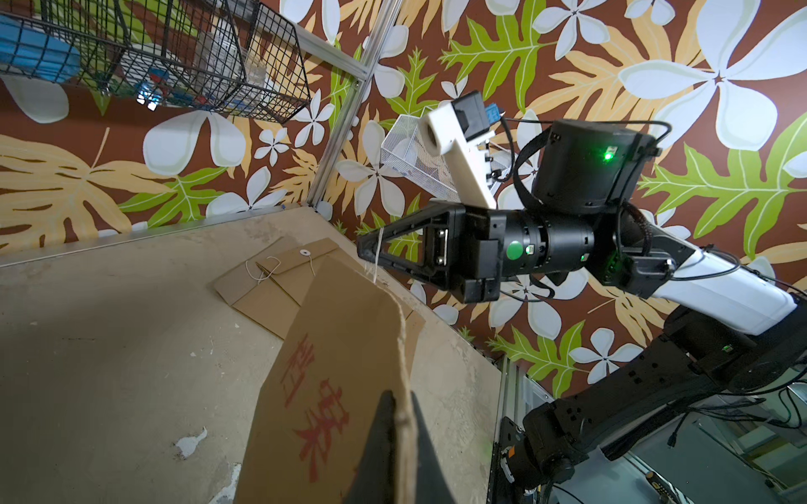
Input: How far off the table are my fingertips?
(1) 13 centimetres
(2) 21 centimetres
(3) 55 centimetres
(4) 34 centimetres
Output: 4
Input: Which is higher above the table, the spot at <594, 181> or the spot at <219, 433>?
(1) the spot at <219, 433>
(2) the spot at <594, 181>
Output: 2
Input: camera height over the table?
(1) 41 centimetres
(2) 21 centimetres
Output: 1
